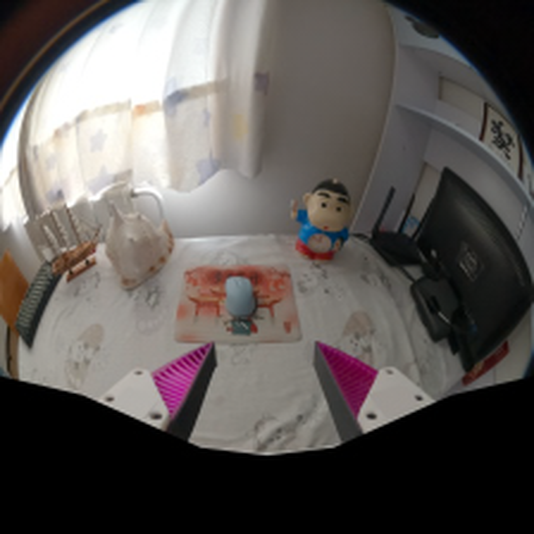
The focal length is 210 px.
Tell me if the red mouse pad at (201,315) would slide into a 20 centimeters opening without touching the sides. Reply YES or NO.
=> NO
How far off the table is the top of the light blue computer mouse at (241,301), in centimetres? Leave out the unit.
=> 4.7
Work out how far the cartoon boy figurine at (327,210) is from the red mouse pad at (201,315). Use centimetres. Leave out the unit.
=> 36.1
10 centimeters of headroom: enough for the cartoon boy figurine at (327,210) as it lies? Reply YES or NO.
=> NO
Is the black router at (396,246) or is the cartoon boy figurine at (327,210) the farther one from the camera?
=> black router
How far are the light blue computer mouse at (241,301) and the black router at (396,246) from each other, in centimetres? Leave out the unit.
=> 55.8
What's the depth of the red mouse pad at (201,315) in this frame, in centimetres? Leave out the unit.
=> 42.0
